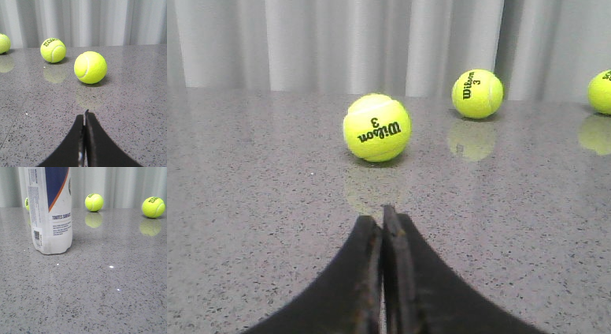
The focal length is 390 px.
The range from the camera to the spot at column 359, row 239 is 0.097 metres.
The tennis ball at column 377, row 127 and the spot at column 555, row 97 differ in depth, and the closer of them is the tennis ball at column 377, row 127.
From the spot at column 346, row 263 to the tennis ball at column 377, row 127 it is 0.259 metres.
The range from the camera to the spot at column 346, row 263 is 0.085 metres.
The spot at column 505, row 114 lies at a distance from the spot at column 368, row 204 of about 0.322 metres.
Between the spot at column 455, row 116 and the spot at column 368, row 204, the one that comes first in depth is the spot at column 368, row 204.
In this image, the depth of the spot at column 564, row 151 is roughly 0.429 metres.
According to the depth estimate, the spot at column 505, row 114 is 0.548 metres from the camera.
